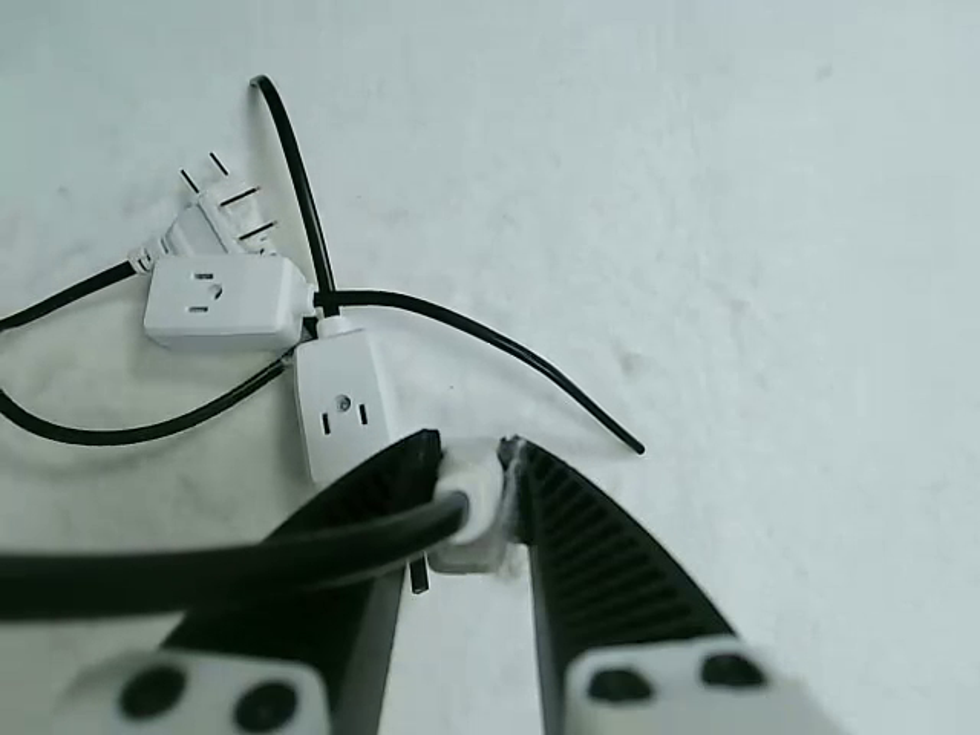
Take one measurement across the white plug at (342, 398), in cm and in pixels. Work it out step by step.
Real size ≈ 2.7 cm
Endpoints: (299, 407), (382, 391)
Size in the image = √((382 − 299)² + (407 − 391)²) = 85 px
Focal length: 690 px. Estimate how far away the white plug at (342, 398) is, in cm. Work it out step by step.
Distance from the camera = focal length × real size ÷ size in the image = 690 × 2.7 ÷ 85 = 21.9 cm
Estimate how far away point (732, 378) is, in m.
0.241
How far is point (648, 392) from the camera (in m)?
0.240
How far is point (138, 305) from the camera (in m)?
0.254
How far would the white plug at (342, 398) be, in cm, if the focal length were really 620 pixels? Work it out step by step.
Distance from the camera = focal length × real size ÷ size in the image = 620 × 2.7 ÷ 85 = 19.7 cm
